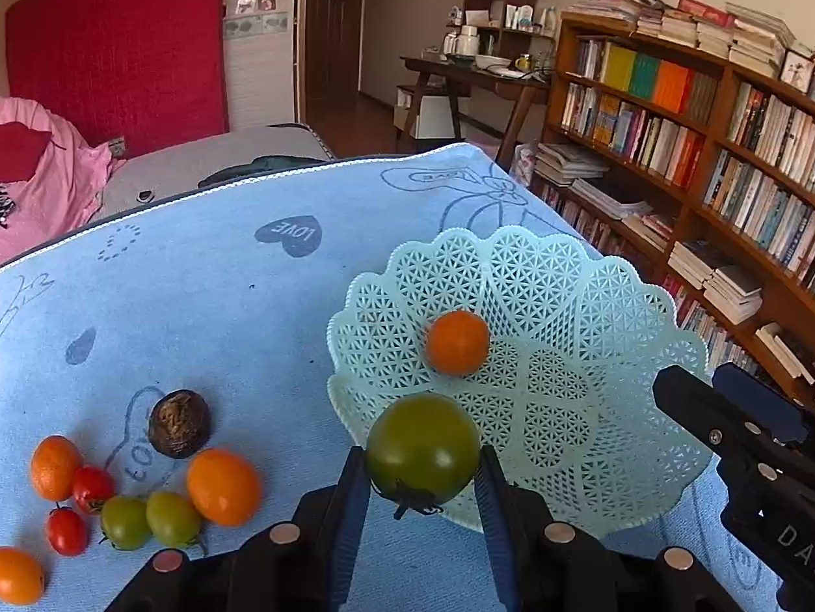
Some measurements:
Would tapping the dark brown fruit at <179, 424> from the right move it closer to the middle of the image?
no

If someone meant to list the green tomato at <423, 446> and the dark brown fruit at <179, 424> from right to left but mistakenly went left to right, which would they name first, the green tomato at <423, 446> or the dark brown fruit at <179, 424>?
the dark brown fruit

